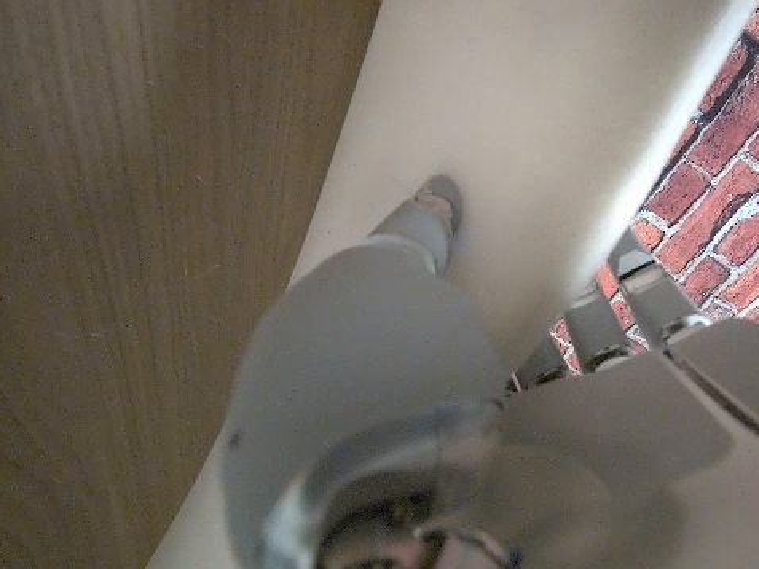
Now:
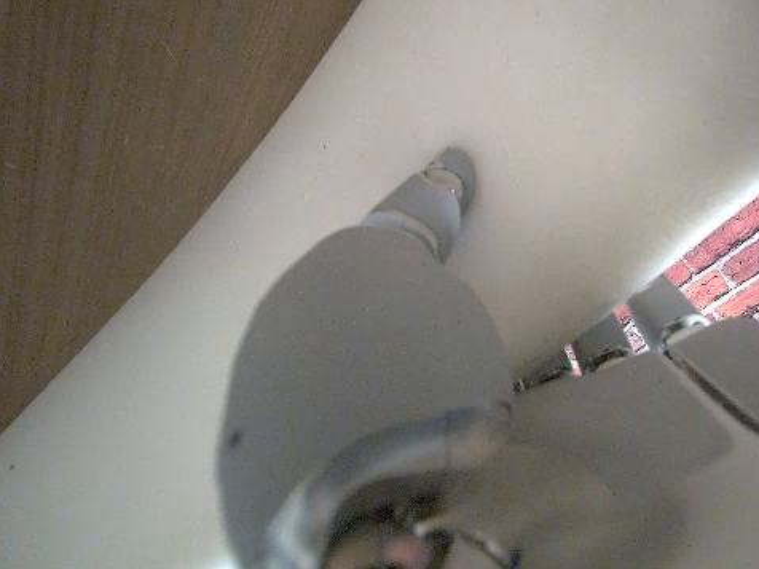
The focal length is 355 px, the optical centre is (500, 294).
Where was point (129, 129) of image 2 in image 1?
[186, 263]
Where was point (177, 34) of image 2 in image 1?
[204, 161]
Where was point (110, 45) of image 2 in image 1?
[148, 197]
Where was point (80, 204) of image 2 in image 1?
[163, 341]
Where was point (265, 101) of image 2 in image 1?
[299, 186]
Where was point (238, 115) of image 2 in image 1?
[278, 209]
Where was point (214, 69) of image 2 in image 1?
[246, 178]
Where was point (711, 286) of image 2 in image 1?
out of view
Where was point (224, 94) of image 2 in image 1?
[260, 196]
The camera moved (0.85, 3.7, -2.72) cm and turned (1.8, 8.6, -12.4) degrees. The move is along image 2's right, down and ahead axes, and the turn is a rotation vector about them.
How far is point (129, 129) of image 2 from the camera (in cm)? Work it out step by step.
Match in image 1: (186, 263)
Lens distortion: small, but non-square pixels can throw off triangulation
Depth ≈ 22.3 cm
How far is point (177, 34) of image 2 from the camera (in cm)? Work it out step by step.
Match in image 1: (204, 161)
Lens distortion: small, but non-square pixels can throw off triangulation
Depth ≈ 20.5 cm
